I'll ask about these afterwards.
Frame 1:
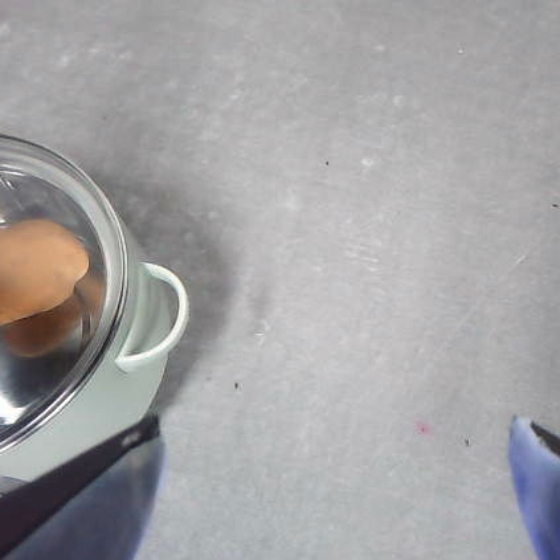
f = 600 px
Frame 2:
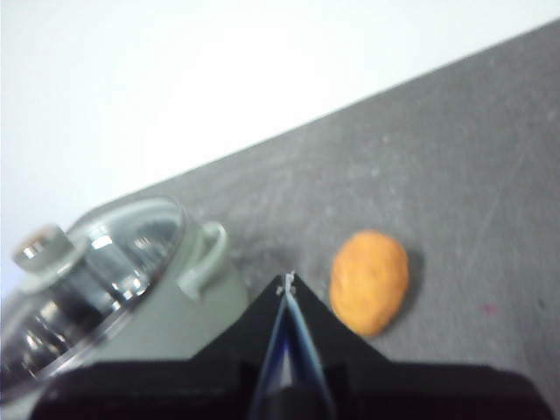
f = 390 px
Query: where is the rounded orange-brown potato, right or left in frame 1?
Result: left
